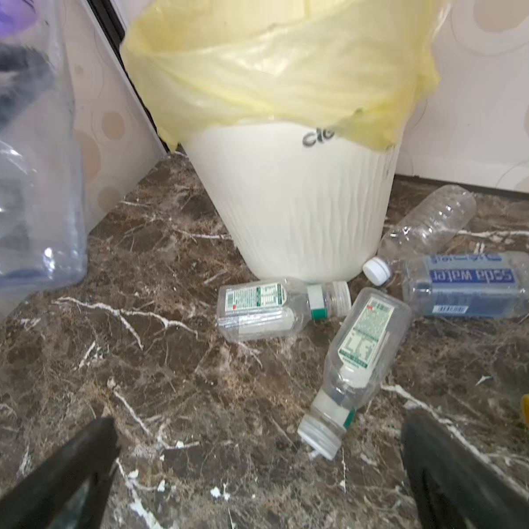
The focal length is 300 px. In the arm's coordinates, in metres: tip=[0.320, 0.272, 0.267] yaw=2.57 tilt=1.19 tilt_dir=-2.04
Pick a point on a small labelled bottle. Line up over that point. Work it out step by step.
Small labelled bottle: pixel (272, 309)
Where the gripper would land: (323, 497)
Offset right in the picture ≈ -0.030 m
Offset up in the picture ≈ 0.163 m
Picture right, in the arm's axes = (cos(yaw), sin(yaw)) = (cos(2.57), sin(2.57)) = (-0.841, 0.541)
Picture up, in the arm's axes = (-sin(yaw), cos(yaw)) = (-0.541, -0.841)
Move = offset right · picture right + offset up · picture up = -0.030 · (-0.841, 0.541) + 0.163 · (-0.541, -0.841) = (-0.063, -0.153) m
New position = tip + move = (0.320, 0.272) + (-0.063, -0.153) = (0.257, 0.119) m
Distance to move = √((-0.063)² + (-0.153)²) = 0.165 m
Lined up already (within 0.02 m)? 0.165 ≥ 0.02, so no
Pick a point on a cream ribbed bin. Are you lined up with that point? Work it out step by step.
Cream ribbed bin: pixel (294, 205)
Where the gripper would land: (323, 497)
Offset right in the picture ≈ 0.017 m (measured in the arm's xy plane; from this camera angle, the point appears left of the landing spot)
Offset up in the picture ≈ 0.195 m
Picture right, in the arm's axes = (cos(yaw), sin(yaw)) = (cos(2.57), sin(2.57)) = (-0.841, 0.541)
Picture up, in the arm's axes = (-sin(yaw), cos(yaw)) = (-0.541, -0.841)
Move = offset right · picture right + offset up · picture up = 0.017 · (-0.841, 0.541) + 0.195 · (-0.541, -0.841) = (-0.120, -0.155) m
New position = tip + move = (0.320, 0.272) + (-0.120, -0.155) = (0.200, 0.117) m
Distance to move = √((-0.120)² + (-0.155)²) = 0.196 m
Lined up (within 0.02 m)? 0.196 ≥ 0.02, so no
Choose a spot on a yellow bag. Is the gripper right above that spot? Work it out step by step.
Yellow bag: pixel (272, 60)
Where the gripper would land: (323, 497)
Offset right in the picture ≈ 0.020 m (measured in the arm's xy plane; from this camera angle, the point appears left of the landing spot)
Offset up in the picture ≈ 0.181 m
Picture right, in the arm's axes = (cos(yaw), sin(yaw)) = (cos(2.57), sin(2.57)) = (-0.841, 0.541)
Picture up, in the arm's axes = (-sin(yaw), cos(yaw)) = (-0.541, -0.841)
Move = offset right · picture right + offset up · picture up = 0.020 · (-0.841, 0.541) + 0.181 · (-0.541, -0.841) = (-0.115, -0.141) m
New position = tip + move = (0.320, 0.272) + (-0.115, -0.141) = (0.205, 0.131) m
Distance to move = √((-0.115)² + (-0.141)²) = 0.182 m
Lined up (within 0.02 m)? 0.182 ≥ 0.02, so no
